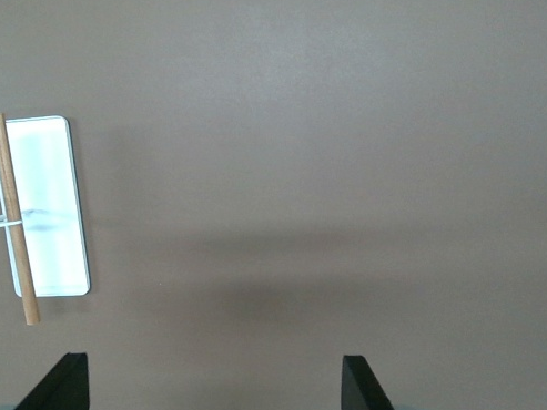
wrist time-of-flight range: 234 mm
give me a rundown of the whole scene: The view is mostly a plain grey-brown surface with soft shadows on it. At the left edge there's a white rounded rectangular piece with a wooden rod in front of it, partly cut off by the frame. Two black gripper fingers show at the bottom.
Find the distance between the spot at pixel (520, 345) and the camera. The depth is 567 mm.
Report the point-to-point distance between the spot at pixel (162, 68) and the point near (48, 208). approx 241 mm
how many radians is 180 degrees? 180 degrees is pi radians, about 3.1416.
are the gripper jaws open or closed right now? The jaws are open, with a wide gap between them.
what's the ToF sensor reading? 234 mm
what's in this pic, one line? A mostly empty grey-brown surface with a white rounded panel and a wooden rod at the left edge, and black gripper fingers at the bottom.
